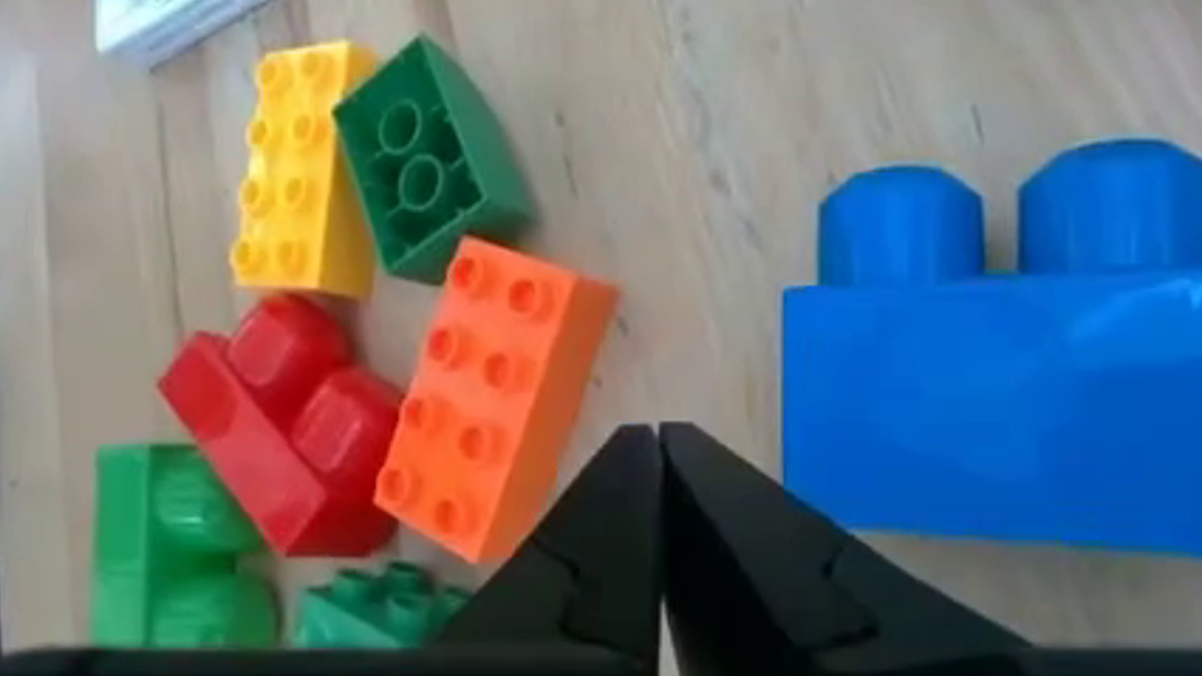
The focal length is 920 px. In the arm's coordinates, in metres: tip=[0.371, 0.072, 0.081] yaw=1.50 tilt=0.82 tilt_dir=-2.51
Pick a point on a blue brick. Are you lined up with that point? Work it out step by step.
Blue brick: pixel (1028, 369)
Spot straight below the gripper: (845, 483)
Error right in the image ≈ 0.036 m
Error up in the image ≈ 0.014 m
Image right, in the arm's axes = (cos(yaw), sin(yaw)) = (cos(1.50), sin(1.50)) = (0.071, 0.997)
Image up, in the arm's axes = (-sin(yaw), cos(yaw)) = (-0.997, 0.071)
Move = error right · image right + error up · image up = 0.036 · (0.071, 0.997) + 0.014 · (-0.997, 0.071) = (-0.011, 0.037) m
New position = tip + move = (0.371, 0.072) + (-0.011, 0.037) = (0.360, 0.109) m
Length of the move = √((-0.011)² + 0.037²) = 0.039 m
Lined up (within 0.02 m)? 0.039 ≥ 0.02, so no
